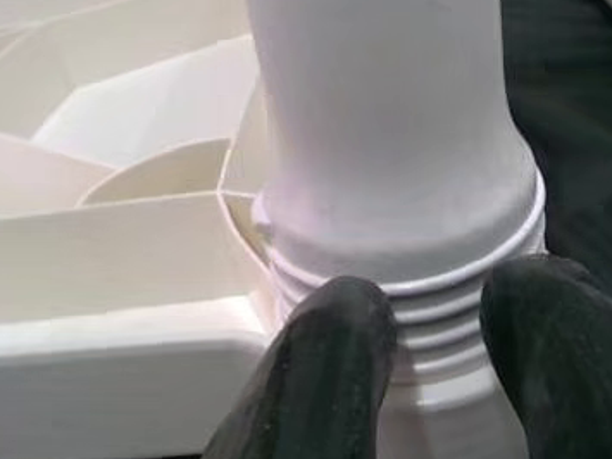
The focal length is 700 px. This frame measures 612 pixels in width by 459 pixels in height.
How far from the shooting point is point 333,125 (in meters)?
0.10

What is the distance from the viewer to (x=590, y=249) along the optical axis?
182mm

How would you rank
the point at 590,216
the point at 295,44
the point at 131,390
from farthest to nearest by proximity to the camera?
the point at 590,216
the point at 131,390
the point at 295,44

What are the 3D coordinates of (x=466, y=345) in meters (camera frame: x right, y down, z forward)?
(0.025, 0.018, 0.104)

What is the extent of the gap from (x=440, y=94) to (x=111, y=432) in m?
0.10

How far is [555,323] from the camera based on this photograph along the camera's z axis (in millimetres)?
75

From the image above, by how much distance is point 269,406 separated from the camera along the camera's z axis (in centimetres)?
6.9

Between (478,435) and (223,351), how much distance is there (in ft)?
0.16

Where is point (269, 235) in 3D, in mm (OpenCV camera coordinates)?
(-6, 1, 116)

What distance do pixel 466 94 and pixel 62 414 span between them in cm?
10.4

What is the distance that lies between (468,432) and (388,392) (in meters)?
0.01

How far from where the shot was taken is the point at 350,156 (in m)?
0.10

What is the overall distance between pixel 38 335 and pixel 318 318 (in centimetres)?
7.8

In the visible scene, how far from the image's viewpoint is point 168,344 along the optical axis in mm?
135

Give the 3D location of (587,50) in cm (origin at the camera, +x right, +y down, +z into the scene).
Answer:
(12.4, -7.9, 29.4)

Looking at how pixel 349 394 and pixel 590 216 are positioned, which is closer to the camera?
pixel 349 394

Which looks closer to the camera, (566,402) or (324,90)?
(566,402)

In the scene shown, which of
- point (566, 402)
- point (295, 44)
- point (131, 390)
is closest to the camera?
point (566, 402)

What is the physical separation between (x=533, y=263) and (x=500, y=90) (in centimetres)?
2.5

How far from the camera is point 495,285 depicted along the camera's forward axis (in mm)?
95

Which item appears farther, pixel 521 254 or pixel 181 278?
pixel 181 278

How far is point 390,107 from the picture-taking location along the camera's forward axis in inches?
3.57

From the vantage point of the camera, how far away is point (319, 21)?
0.287 feet
